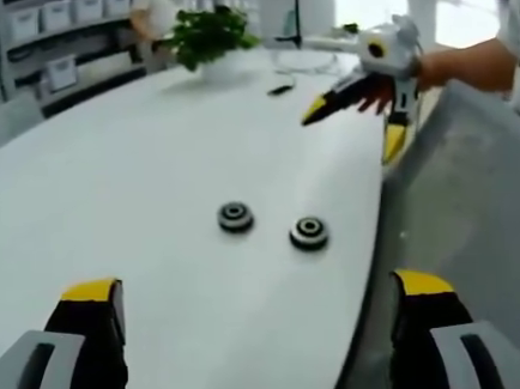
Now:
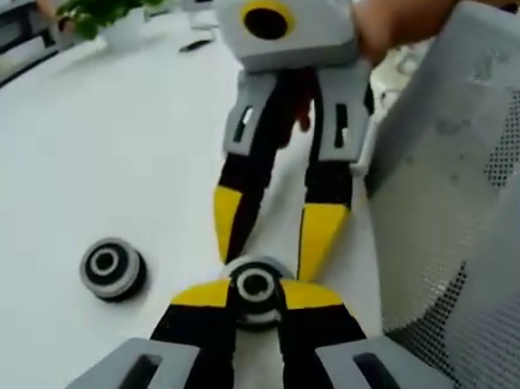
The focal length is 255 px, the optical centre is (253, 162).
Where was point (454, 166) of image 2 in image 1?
[431, 187]
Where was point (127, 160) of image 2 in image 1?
[239, 167]
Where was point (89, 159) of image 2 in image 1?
[211, 163]
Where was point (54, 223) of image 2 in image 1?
[190, 194]
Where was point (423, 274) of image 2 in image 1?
[407, 251]
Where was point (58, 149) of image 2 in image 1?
[183, 153]
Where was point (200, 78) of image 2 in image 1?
[285, 119]
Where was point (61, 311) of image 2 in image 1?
[196, 237]
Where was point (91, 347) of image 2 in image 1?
[214, 253]
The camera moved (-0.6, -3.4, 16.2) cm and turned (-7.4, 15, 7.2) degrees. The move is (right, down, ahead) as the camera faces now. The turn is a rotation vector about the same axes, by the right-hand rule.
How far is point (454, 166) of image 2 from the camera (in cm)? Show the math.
Match in image 1: (431, 187)
Lens distortion: too large to triangulate
Depth ≈ 15.2 cm
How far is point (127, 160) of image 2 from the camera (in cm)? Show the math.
Match in image 1: (239, 167)
Lens distortion: too large to triangulate
Depth ≈ 23.3 cm
